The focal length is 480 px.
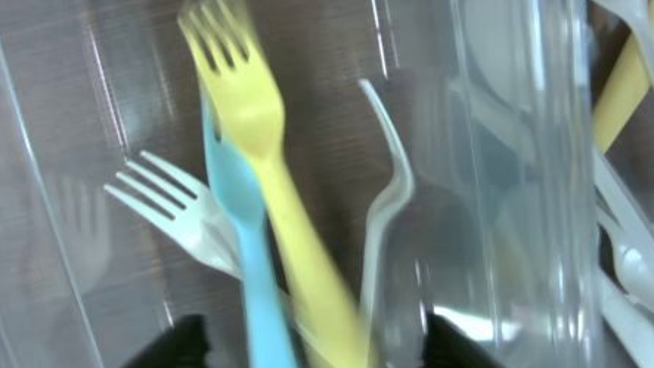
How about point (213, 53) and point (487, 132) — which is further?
point (487, 132)

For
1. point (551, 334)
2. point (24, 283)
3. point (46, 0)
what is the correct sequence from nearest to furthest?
1. point (46, 0)
2. point (24, 283)
3. point (551, 334)

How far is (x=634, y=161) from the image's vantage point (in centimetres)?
22.5

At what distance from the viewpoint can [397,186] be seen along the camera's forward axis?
21.0cm

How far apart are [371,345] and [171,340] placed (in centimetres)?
14.7

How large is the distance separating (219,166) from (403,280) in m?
0.098

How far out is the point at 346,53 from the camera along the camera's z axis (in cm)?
19.5

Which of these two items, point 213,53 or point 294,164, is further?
point 294,164

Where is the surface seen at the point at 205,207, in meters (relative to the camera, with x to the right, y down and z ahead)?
(-0.049, 0.009, 0.192)

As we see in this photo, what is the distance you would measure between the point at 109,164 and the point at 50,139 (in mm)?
24

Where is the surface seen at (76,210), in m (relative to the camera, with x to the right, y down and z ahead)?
(-0.103, 0.011, 0.194)

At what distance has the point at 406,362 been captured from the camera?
0.758 ft

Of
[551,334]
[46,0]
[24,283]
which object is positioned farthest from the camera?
[551,334]

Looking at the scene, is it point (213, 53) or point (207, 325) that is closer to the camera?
point (213, 53)

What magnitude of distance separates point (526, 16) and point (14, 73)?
20.0cm

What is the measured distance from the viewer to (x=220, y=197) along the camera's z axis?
18.6 cm

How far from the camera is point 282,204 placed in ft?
0.603

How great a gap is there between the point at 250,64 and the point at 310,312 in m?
0.101

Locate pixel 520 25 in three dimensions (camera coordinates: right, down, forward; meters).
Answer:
(0.076, -0.062, 0.187)

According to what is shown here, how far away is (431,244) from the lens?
8.62 inches

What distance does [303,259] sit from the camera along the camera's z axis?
0.190 meters

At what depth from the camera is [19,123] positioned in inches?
7.22

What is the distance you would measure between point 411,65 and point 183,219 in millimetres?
112
